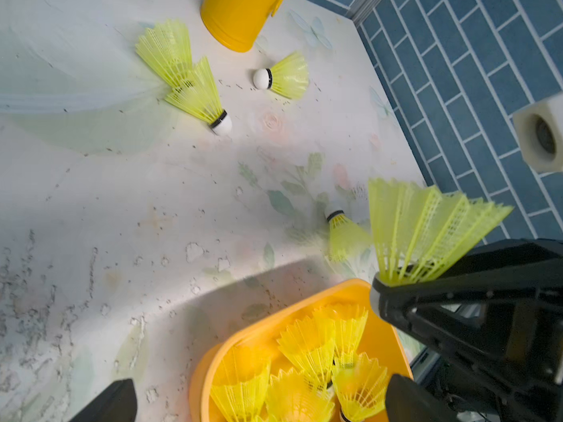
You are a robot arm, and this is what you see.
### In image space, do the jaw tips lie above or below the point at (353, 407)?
above

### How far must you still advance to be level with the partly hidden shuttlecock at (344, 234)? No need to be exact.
approx. 270mm

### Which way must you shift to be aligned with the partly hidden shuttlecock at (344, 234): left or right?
right

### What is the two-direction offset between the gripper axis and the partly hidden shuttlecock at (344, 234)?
right 118mm, down 90mm

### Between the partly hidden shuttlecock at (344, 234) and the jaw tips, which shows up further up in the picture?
the partly hidden shuttlecock at (344, 234)

